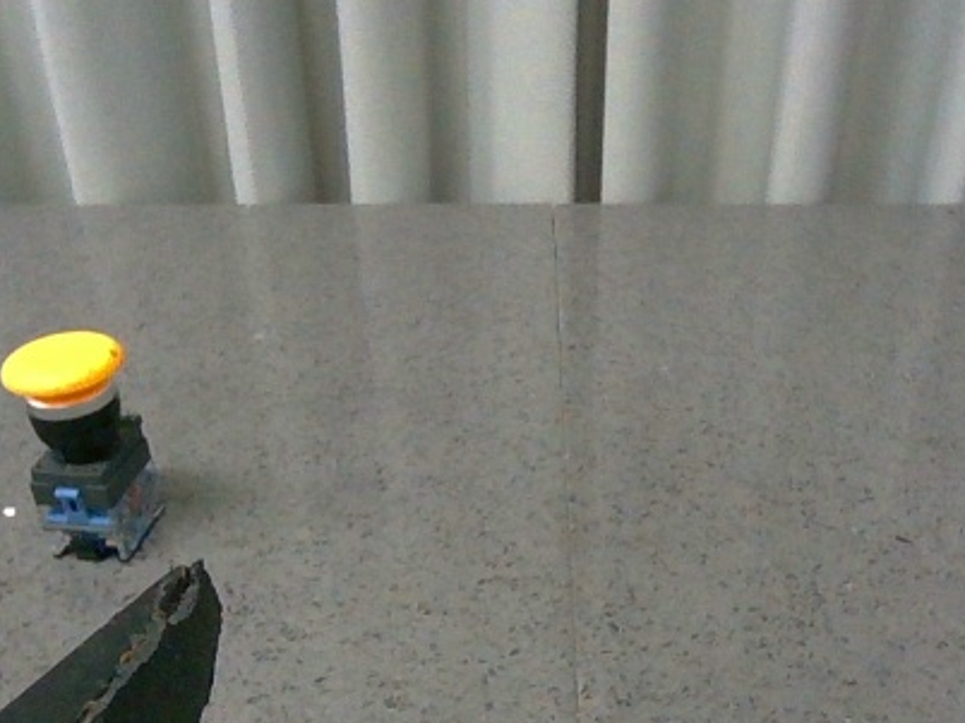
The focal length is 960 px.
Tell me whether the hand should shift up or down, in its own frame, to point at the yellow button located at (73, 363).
Down
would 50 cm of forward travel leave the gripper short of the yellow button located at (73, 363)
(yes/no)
No
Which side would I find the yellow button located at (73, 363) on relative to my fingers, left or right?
Left
